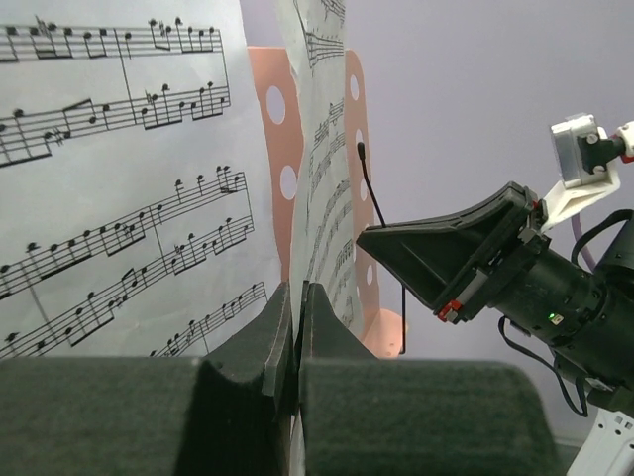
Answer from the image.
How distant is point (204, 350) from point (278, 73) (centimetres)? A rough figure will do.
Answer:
It comes to 15 centimetres.
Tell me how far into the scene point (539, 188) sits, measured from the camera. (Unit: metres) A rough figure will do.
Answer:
I'd estimate 0.61 metres.
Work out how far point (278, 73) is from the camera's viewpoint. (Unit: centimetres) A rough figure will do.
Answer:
Somewhere near 21 centimetres.
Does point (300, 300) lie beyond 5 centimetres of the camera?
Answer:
Yes.
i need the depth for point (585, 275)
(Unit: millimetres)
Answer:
259 millimetres, roughly.
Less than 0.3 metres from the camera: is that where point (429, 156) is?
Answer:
No.
